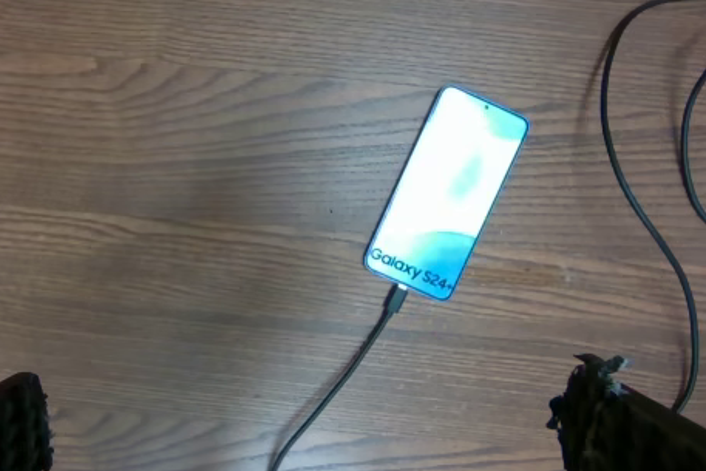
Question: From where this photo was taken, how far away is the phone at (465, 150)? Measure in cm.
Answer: about 39.0 cm

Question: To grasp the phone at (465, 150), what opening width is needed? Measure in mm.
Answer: about 75 mm

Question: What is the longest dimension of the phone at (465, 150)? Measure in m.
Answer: about 0.157 m

